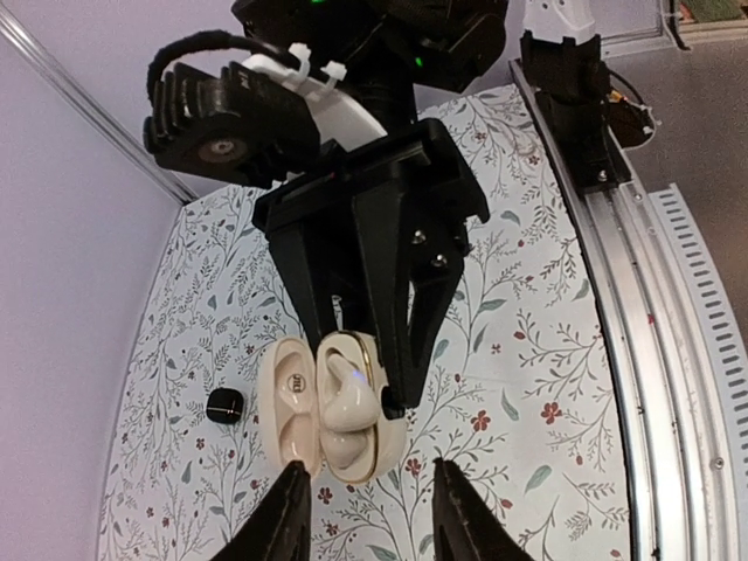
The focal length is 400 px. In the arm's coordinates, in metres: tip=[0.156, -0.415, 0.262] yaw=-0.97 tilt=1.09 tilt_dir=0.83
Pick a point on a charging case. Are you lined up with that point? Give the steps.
Charging case: at (297, 386)
Where the gripper would land if lowered vertically: (498, 494)
Offset right in the image ~ -0.035 m
Offset up in the image ~ 0.035 m
Image right, in the arm's axes = (cos(yaw), sin(yaw)) = (cos(-0.97), sin(-0.97)) = (0.565, -0.825)
Image up, in the arm's axes = (-sin(yaw), cos(yaw)) = (0.825, 0.565)
Move = offset right * image right + offset up * image up = -0.035 * (0.565, -0.825) + 0.035 * (0.825, 0.565) = (0.009, 0.049) m
Target = tip + move = (0.156, -0.415) + (0.009, 0.049) = (0.165, -0.366) m
Length of the move = sqrt(0.009**2 + 0.049**2) = 0.050 m
Lined up (within 0.02 m)? 0.050 >= 0.02, so no
